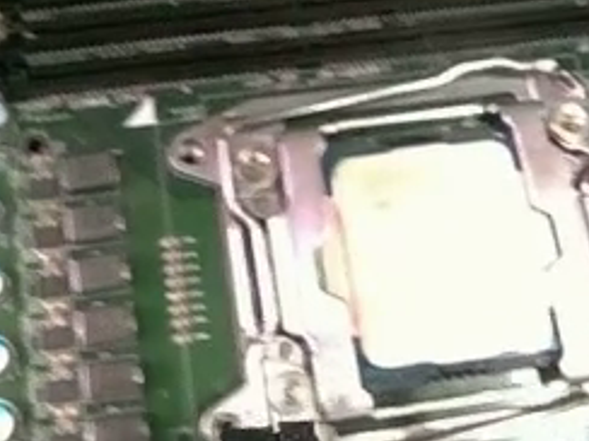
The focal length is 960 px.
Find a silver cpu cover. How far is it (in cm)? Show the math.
Pixel: (428, 222)
Opposite edges: (396, 85), (459, 438)
Apparent span = sqrt((459 - 396)**2 + (438 - 85)**2) = 359 px
Actual span ~ 7.3 cm
Depth = focal length * actual span / apparent span = 960 * 7.3 / 359 = 19.5 cm
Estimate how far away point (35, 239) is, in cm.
19.5
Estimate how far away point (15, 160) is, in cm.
20.1
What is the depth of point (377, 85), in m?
0.210
